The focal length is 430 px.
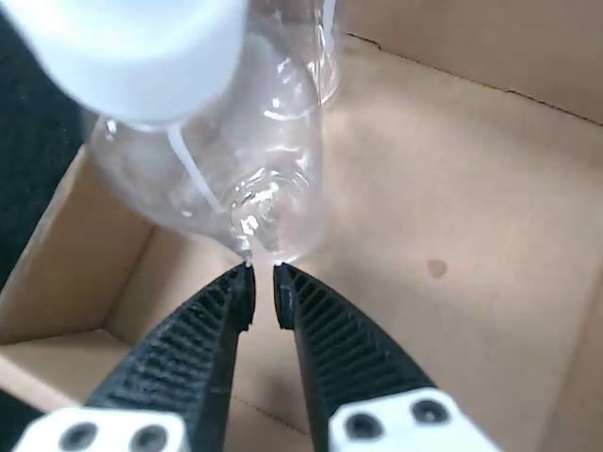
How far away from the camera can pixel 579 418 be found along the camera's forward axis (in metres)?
0.129

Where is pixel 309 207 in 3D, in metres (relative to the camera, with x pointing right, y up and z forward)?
(0.005, 0.005, 0.161)

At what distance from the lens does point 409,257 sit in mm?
153

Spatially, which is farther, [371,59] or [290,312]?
[371,59]

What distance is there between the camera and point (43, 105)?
178 mm

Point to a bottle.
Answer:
(274,141)

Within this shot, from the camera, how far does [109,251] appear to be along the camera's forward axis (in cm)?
14.7

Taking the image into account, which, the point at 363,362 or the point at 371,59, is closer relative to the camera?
the point at 363,362

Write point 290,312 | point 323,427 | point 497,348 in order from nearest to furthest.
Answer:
1. point 323,427
2. point 290,312
3. point 497,348

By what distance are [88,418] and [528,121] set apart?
16.3 cm

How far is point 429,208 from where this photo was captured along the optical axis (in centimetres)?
15.6

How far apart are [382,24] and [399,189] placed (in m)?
0.061

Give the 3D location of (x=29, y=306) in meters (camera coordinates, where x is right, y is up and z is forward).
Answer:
(-0.075, -0.024, 0.121)

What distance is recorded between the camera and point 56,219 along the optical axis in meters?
0.120

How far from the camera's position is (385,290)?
5.97 inches

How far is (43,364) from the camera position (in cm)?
11.4

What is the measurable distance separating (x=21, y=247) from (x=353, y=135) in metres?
0.137

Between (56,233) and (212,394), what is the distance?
0.221ft
